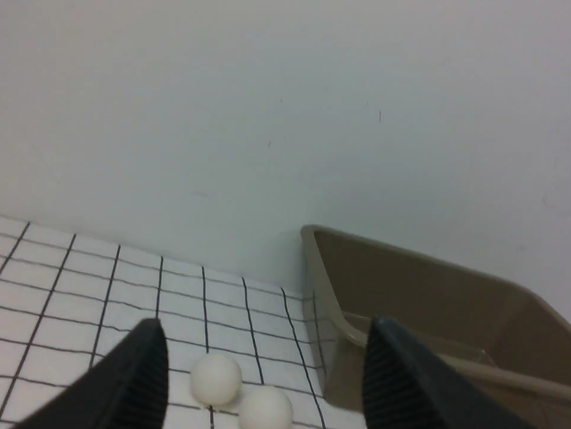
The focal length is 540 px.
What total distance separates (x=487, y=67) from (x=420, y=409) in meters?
0.516

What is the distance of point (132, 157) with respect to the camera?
1.796ft

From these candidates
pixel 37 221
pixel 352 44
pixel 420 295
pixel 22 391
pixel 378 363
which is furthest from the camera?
pixel 420 295

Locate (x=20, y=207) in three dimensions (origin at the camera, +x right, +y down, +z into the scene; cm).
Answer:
(-28.3, -0.8, 56.3)

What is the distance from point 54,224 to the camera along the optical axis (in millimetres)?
575

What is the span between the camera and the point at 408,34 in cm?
51.8

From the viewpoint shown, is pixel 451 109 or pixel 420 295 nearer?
pixel 451 109

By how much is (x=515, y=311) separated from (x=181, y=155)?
43.2cm

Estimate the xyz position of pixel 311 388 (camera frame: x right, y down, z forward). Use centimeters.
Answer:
(2.3, 15.7, 48.6)

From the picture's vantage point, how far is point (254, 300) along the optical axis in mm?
596

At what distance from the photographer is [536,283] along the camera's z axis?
0.662 metres

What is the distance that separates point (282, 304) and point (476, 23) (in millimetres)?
348

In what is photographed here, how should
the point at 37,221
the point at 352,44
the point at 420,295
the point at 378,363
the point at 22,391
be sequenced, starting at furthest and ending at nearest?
the point at 420,295 > the point at 37,221 > the point at 352,44 > the point at 22,391 > the point at 378,363

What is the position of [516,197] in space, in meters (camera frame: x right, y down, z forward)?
(0.253, -0.018, 0.607)

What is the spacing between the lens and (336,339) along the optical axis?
0.446m

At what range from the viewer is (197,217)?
58.5 cm

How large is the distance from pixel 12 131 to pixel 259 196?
25.7 centimetres

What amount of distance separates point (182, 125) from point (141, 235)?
5.38 inches

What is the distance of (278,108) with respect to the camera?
53.7cm

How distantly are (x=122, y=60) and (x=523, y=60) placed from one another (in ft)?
1.270

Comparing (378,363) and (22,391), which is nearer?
(378,363)

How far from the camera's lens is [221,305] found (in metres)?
0.559

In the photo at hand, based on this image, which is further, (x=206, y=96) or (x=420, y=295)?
(x=420, y=295)
